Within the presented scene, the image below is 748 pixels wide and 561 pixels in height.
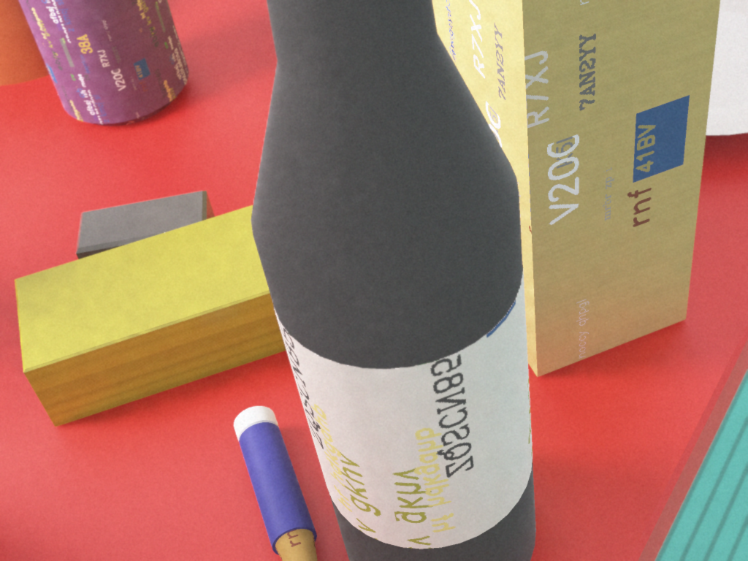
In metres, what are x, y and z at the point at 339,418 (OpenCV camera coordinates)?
(-0.008, 0.033, 0.248)

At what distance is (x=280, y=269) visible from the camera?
0.723 feet

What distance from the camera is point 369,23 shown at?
0.185 meters

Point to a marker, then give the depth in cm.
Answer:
(275,485), 33.2 cm

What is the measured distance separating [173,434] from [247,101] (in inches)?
7.89

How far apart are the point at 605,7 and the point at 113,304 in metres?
0.202

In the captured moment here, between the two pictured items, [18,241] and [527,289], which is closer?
[527,289]

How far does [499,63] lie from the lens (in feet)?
0.963

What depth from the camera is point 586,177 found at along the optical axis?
1.019ft

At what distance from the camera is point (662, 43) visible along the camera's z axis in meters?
0.288

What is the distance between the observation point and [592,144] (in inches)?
11.93

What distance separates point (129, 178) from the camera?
1.579 ft

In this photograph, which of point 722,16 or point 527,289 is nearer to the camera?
point 527,289

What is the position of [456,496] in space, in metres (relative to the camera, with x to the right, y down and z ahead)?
(0.021, 0.055, 0.265)

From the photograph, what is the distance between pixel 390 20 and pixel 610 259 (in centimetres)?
17.4

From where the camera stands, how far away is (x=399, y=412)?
0.782 ft

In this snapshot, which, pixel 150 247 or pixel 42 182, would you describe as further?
pixel 42 182
